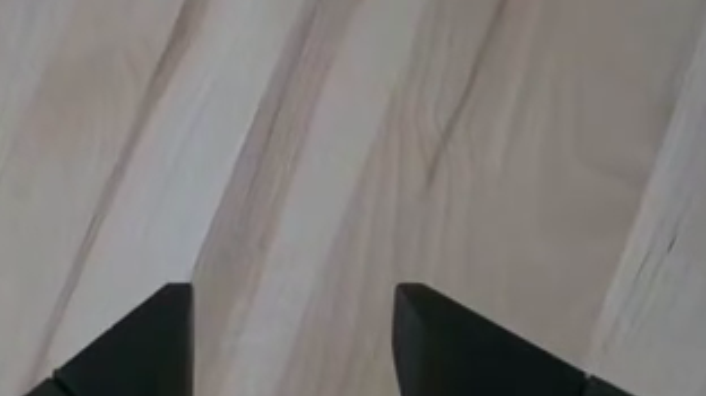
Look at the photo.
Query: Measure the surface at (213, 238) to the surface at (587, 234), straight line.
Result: ~13.4 cm
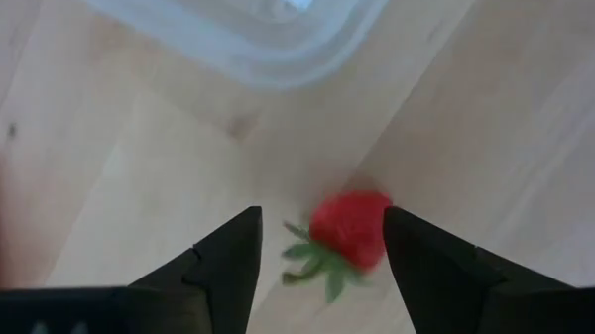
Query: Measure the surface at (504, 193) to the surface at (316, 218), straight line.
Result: ~8.0 cm
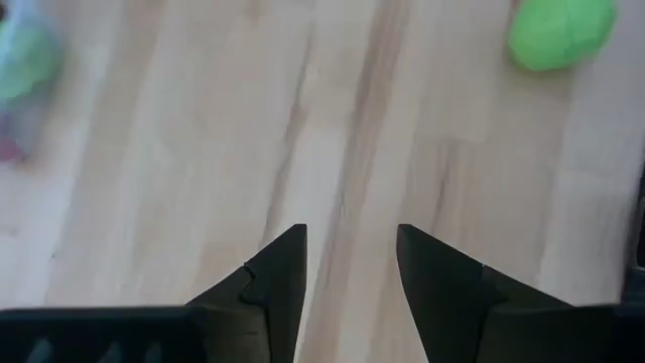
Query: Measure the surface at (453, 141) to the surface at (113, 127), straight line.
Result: ~28.4 cm
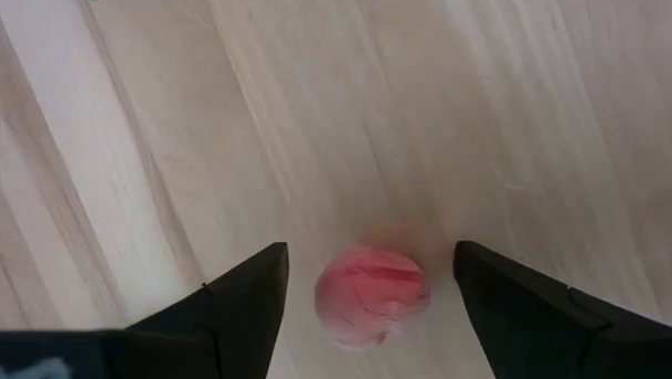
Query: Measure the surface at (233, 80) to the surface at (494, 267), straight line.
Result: ~9.1 cm
